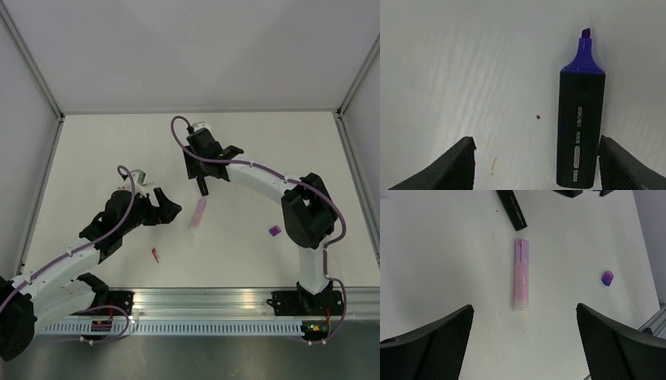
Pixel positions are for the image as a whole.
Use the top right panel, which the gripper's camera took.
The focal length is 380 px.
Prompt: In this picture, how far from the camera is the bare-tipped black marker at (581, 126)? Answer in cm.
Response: The depth is 23.0 cm.

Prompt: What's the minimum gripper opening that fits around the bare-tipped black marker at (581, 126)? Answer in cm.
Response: Around 2.7 cm, I'd say.

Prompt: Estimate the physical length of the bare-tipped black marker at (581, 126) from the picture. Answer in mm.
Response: around 100 mm

